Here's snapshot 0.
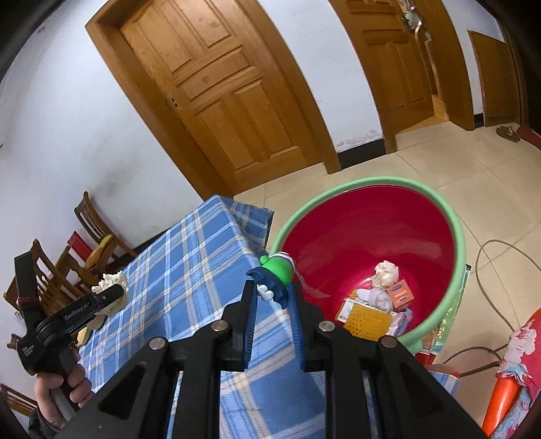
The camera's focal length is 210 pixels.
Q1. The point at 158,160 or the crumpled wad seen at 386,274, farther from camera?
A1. The point at 158,160

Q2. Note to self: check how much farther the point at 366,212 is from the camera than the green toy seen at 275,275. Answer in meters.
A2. 0.191 m

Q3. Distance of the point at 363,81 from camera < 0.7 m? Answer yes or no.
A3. No

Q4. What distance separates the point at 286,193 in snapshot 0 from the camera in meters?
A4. 1.384 m

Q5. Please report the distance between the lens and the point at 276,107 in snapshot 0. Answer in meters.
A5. 1.202 m

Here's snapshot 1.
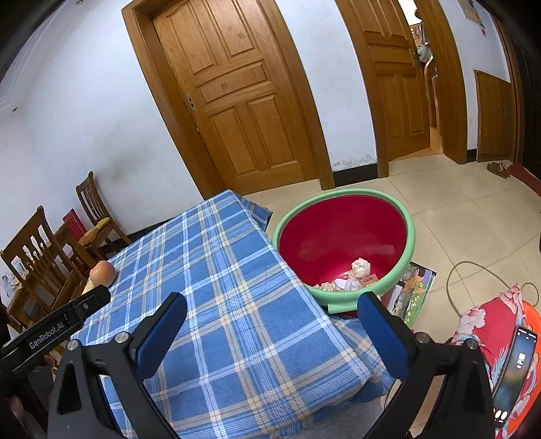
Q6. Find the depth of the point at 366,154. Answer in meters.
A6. 1.266 m

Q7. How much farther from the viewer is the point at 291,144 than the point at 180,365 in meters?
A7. 1.257 m

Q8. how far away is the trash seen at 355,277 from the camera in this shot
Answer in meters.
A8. 0.483 m

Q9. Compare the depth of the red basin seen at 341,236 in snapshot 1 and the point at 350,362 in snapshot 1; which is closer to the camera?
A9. The point at 350,362 in snapshot 1

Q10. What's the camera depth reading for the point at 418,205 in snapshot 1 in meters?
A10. 1.021 m

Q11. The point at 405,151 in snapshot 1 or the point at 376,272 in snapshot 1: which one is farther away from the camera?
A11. The point at 405,151 in snapshot 1

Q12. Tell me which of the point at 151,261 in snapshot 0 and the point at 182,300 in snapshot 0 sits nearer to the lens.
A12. The point at 182,300 in snapshot 0

